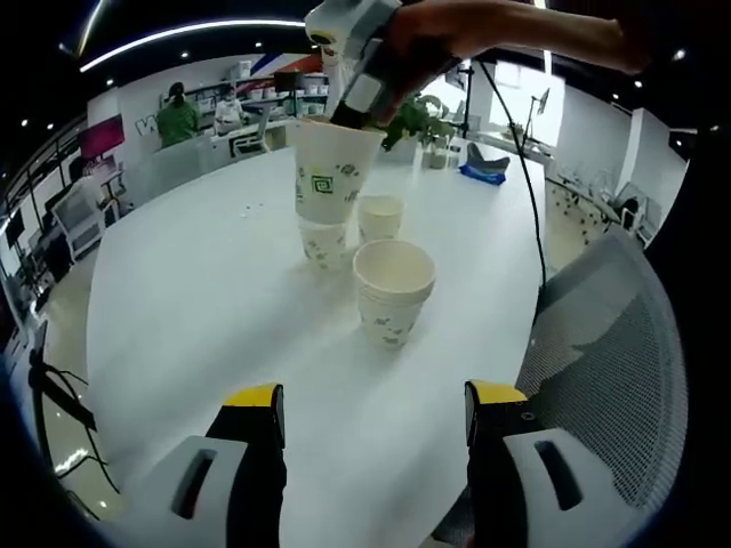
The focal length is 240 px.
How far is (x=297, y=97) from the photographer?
2912mm

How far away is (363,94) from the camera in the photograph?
0.497 ft

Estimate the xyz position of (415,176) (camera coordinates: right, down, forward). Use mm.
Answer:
(133, -313, 708)

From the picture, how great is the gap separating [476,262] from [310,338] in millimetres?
289

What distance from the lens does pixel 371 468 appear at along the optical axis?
0.159 meters

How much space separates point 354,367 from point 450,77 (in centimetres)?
224.9

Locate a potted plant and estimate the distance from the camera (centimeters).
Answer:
(418, 118), 69.7 centimeters

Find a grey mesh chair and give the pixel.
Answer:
(618, 343)

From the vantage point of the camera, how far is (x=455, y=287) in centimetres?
33.3

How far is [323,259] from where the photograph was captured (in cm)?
32.4

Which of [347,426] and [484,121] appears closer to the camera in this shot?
[347,426]

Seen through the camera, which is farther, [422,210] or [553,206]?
[553,206]

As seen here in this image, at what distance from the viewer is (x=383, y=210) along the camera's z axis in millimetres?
343

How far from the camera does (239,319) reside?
0.894 ft

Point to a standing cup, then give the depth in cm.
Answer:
(323, 243), 30.7 cm

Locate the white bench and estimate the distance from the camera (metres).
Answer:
(207, 297), 0.296 metres

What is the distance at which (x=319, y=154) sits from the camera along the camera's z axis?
159 millimetres

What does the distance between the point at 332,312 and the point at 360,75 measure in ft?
0.830

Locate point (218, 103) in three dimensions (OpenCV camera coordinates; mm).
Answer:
(-2395, -2689, 2458)

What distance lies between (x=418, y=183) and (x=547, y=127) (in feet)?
13.575

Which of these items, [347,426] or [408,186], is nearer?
[347,426]
